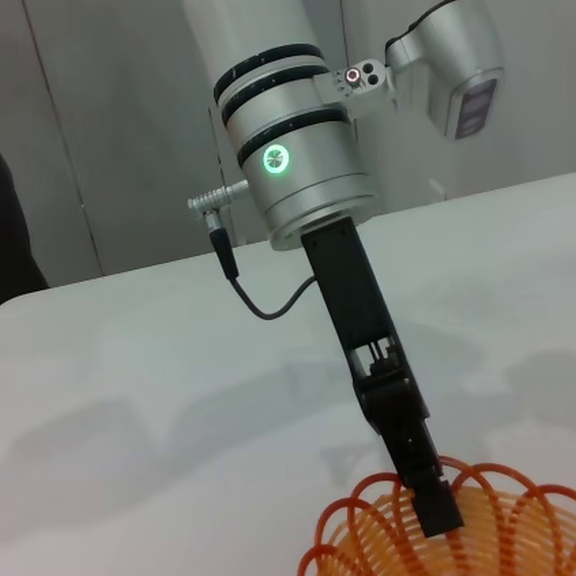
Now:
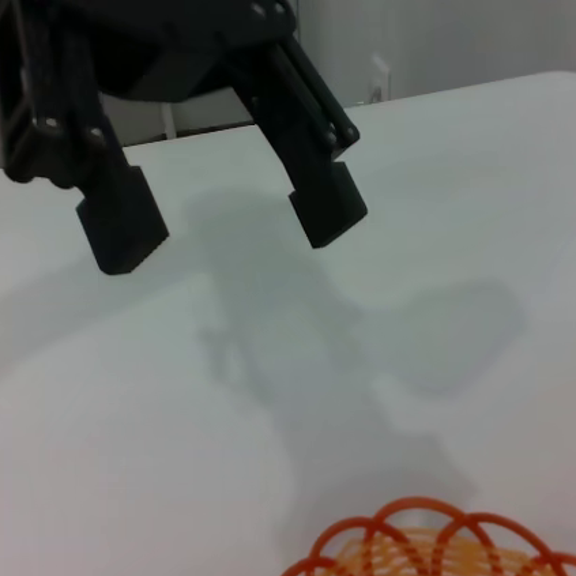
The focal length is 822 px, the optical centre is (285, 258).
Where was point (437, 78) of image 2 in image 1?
[485, 193]
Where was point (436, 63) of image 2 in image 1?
[482, 179]
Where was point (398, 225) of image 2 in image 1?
[438, 299]
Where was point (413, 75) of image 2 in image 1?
[463, 192]
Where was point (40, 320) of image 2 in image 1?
[147, 385]
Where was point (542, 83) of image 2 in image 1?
[565, 183]
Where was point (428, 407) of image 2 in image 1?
[464, 432]
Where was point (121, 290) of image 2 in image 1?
[211, 360]
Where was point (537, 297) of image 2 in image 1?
[557, 347]
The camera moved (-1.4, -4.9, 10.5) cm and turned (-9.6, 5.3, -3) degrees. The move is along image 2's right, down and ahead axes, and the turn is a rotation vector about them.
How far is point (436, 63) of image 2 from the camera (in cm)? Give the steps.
In image 1: (482, 179)
Lens distortion: small
With the camera's turn undone = (482, 179) rotated by (9.6, -5.3, 3) degrees = (415, 48)
Shift in x = 415 - 436 = -21 px
Pixels from centre = 415 - 285 = 130 px
Depth = (focal length · move right - pixels from centre · move ahead) / shift = (822 · (-1.4) - 130 · 10.5) / (-21) = (-1150.8 - 1365) / (-21) = -2515.8 / (-21) = 119.8 cm
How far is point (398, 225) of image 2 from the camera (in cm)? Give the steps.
In image 1: (438, 299)
Lens distortion: small
With the camera's turn undone = (438, 299) rotated by (9.6, -5.3, 3) degrees = (362, 167)
Shift in y = 167 - 225 = -58 px
Pixels from centre = 167 - 258 = -91 px
Depth = (focal length · move down - pixels from centre · move ahead) / shift = (822 · (-4.9) - (-91) · 10.5) / (-58) = (-4027.8 - (-955.5)) / (-58) = -3072.3 / (-58) = 53.0 cm
